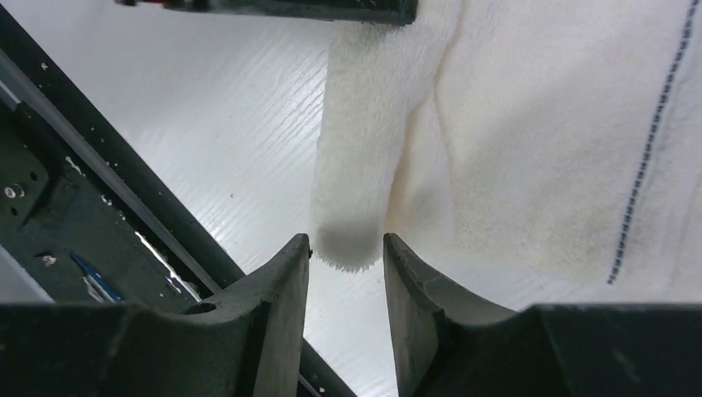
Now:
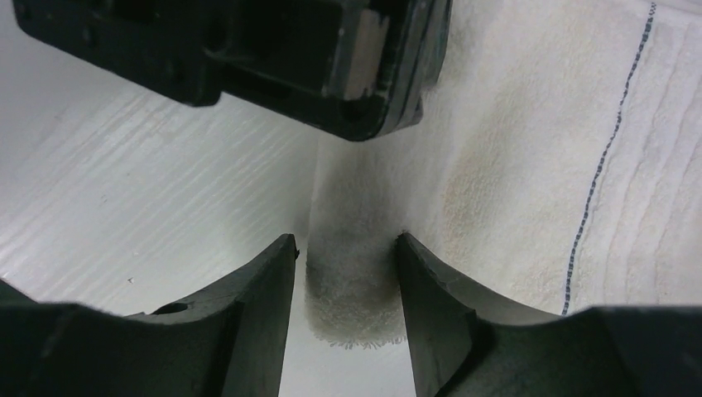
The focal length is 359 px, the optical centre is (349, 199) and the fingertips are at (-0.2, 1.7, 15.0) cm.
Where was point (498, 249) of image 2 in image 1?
[523, 190]
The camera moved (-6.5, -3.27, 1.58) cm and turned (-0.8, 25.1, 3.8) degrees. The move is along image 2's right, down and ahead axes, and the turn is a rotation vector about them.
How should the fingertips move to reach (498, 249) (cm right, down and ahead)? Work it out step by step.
Same point in image 1: (523, 190)
Lens distortion: small
Without the rotation = (523, 190) rotated by (0.8, -25.1, -3.8) degrees = (353, 181)
Parallax in x = 353 − 498 = -145 px
Pixels from centre = 353 − 349 = 4 px
Depth = (focal length × move right − pixels from centre × move ahead) / parallax = (359 × (-6.5) − 4 × 1.58) / (-145) = (-2333.5 − 6.32) / (-145) = -2339.82 / (-145) = 16.1 cm
Right of the camera = (x − centre x) × depth / focal length = (498 − 349) × 16.1 / 359 = 6.7 cm
Down from the camera = (y − centre y) × depth / focal length = (249 − 199) × 16.1 / 359 = 2.2 cm
From the fingertips = (right, down, depth) − fingertips = (6.7, 2.2, 16.1) − (-0.2, 1.7, 15.0) = (6.9, 0.5, 1.1) cm
Between the fingers? no
